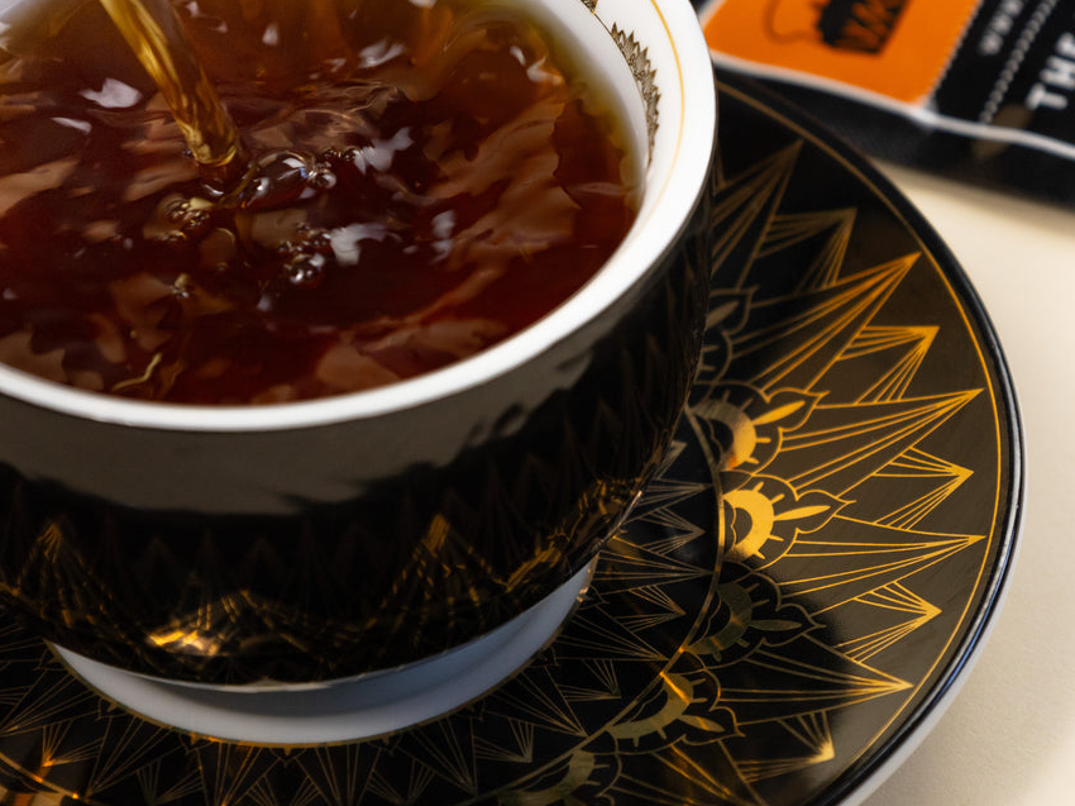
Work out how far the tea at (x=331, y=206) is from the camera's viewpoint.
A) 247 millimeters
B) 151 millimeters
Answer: A
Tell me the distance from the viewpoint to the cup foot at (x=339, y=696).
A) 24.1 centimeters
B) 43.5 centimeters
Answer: A
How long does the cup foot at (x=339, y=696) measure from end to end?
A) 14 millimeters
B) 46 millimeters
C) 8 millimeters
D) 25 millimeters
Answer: B
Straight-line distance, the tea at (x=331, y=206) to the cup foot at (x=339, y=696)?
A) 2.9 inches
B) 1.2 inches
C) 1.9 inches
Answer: C
